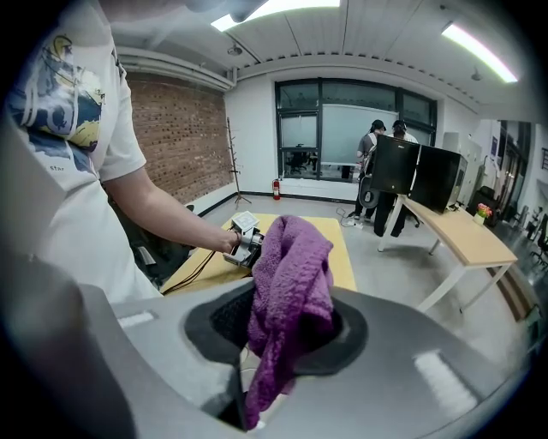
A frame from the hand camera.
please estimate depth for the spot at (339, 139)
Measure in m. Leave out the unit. 2.18
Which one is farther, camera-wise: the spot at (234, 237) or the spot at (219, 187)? spot at (219, 187)
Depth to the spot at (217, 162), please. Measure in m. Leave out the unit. 2.34
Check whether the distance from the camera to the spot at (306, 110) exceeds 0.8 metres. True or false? True
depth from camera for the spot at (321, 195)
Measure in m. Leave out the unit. 2.56
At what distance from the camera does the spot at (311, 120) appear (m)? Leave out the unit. 2.16
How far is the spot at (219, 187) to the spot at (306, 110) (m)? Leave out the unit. 2.30
